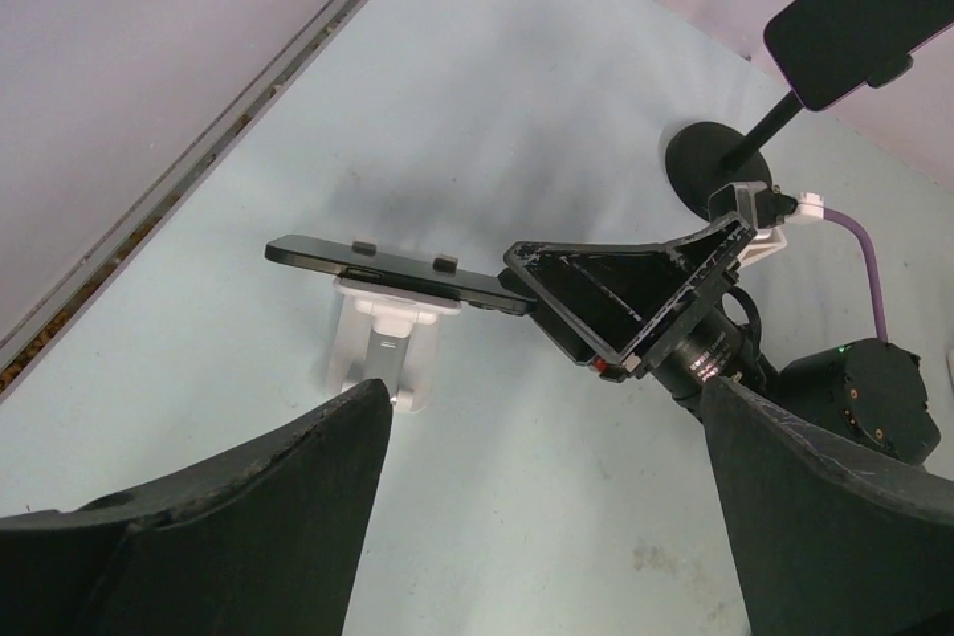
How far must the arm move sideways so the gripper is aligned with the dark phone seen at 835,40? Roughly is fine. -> My estimate is 19 centimeters right.
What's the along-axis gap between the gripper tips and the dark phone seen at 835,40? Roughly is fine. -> Looks like 28 centimeters.
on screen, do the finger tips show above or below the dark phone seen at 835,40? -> In the picture, the finger tips are below the dark phone seen at 835,40.
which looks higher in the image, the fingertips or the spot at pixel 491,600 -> The fingertips are higher in the image.
